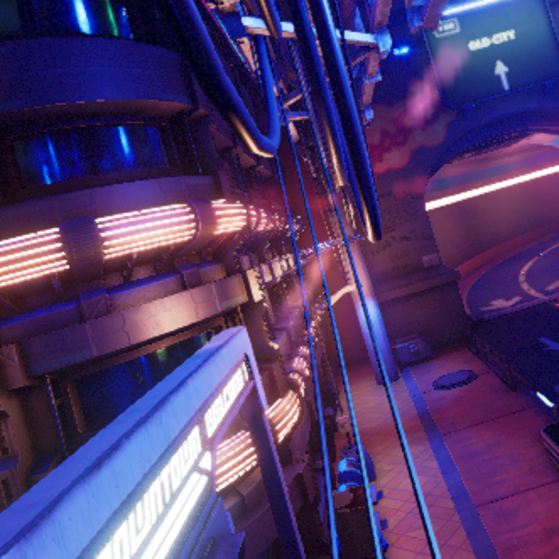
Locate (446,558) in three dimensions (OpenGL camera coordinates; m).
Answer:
(4.00, -6.37, -13.28)

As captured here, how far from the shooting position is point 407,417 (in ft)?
73.5

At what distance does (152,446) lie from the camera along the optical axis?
348 centimetres

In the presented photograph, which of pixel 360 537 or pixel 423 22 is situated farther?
pixel 360 537

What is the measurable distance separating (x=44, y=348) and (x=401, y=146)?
24351 millimetres

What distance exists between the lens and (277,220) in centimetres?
1963

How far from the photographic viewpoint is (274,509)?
6586mm

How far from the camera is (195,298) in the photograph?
1156 cm

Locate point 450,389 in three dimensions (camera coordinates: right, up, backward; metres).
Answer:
(7.59, -4.69, -23.81)

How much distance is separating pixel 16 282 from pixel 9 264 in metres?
0.44

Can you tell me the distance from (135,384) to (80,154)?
4.68m

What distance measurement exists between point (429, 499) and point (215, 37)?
19.3m

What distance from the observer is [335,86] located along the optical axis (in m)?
5.44

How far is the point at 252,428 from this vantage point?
6537 millimetres

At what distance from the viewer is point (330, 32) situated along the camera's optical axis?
5209 millimetres

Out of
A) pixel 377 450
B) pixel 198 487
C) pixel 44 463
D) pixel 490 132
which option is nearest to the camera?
pixel 198 487

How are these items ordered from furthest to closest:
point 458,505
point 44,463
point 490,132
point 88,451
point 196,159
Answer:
point 490,132, point 458,505, point 196,159, point 44,463, point 88,451

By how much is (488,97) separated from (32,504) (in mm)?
31444

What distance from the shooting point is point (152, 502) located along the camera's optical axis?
3424mm

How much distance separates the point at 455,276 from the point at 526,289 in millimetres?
12775

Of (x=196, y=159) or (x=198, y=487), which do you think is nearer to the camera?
(x=198, y=487)

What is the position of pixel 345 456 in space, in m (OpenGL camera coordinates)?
(2.29, -5.58, -18.48)

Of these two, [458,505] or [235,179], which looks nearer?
[458,505]
